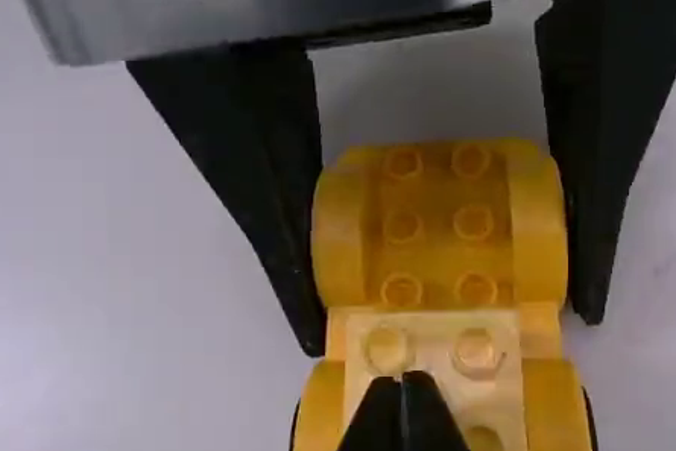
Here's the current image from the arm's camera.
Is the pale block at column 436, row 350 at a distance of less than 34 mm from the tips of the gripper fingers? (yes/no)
yes

